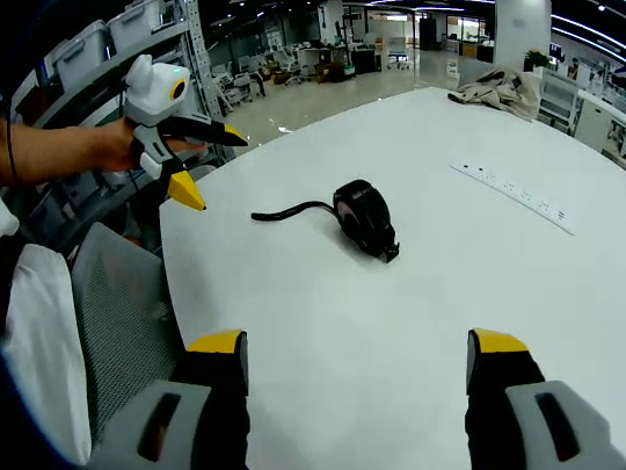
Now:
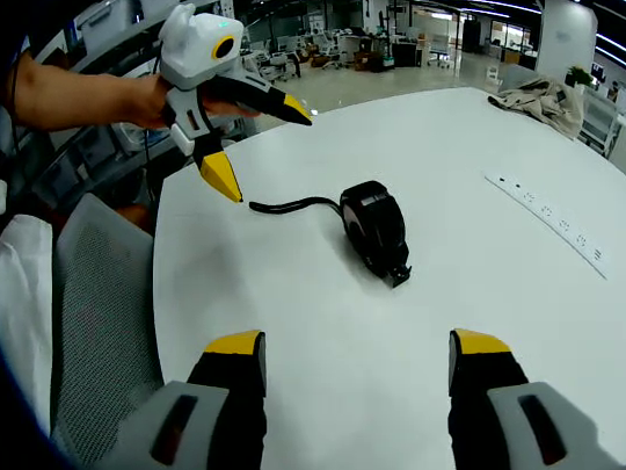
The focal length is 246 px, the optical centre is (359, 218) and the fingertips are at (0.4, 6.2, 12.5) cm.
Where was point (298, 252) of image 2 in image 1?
[302, 248]
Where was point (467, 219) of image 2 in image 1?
[440, 202]
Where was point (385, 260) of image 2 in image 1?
[377, 241]
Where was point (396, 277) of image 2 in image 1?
[388, 254]
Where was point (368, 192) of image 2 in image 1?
[356, 188]
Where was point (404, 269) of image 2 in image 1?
[393, 247]
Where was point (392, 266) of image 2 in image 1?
[383, 245]
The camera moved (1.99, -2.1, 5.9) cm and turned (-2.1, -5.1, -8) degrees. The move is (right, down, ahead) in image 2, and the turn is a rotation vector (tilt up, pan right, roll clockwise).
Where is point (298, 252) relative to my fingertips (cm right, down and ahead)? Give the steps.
In image 1: (302, 248)
Lens distortion: small
Corrected for the turn = (302, 248) rotated by (2.1, 5.1, 8) degrees = (322, 232)
Shift in x = 322 - 298 = 24 px
Pixels from centre = 322 - 359 = -37 px
Depth = (focal length × move right - pixels from centre × move ahead) / shift = (246 × 1.99 - (-37) × 5.9) / 24 = (489.54 - (-218.3)) / 24 = 707.84 / 24 = 29.5 cm
Right of the camera ≈ -7.5 cm
Down from the camera ≈ 4.2 cm
From the fingertips = (right, down, depth) - fingertips = (-7.5, 4.2, 29.5) - (0.4, 6.2, 12.5) = (-7.9, -2.0, 17.0) cm
Between the fingers? no
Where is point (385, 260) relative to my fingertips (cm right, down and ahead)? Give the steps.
In image 1: (377, 241)
Lens distortion: small
Corrected for the turn = (377, 241) rotated by (2.1, 5.1, 8) degrees = (396, 236)
Shift in y = 236 - 260 = -24 px
Pixels from centre = 236 - 218 = 18 px
Depth = (focal length × move down - pixels from centre × move ahead) / shift = (246 × (-2.1) - 18 × 5.9) / (-24) = (-516.6 - 106.2) / (-24) = -622.8 / (-24) = 25.9 cm
Right of the camera = (x - centre x) × depth / focal length = (385 - 359) × 25.9 / 246 = 2.7 cm
Down from the camera = (y - centre y) × depth / focal length = (260 - 218) × 25.9 / 246 = 4.4 cm
From the fingertips = (right, down, depth) - fingertips = (2.7, 4.4, 25.9) - (0.4, 6.2, 12.5) = (2.3, -1.8, 13.4) cm
Between the fingers? no
